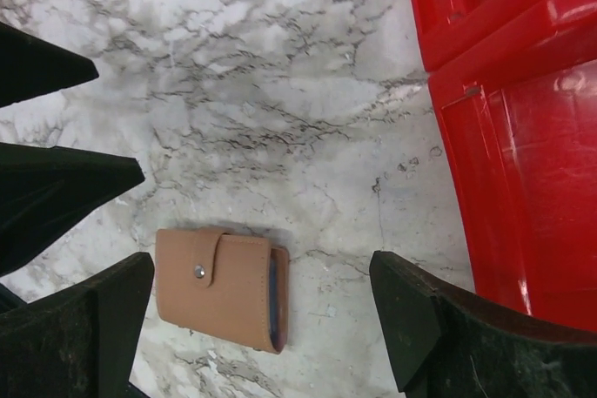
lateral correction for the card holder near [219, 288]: Left
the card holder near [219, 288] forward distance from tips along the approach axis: 4 centimeters
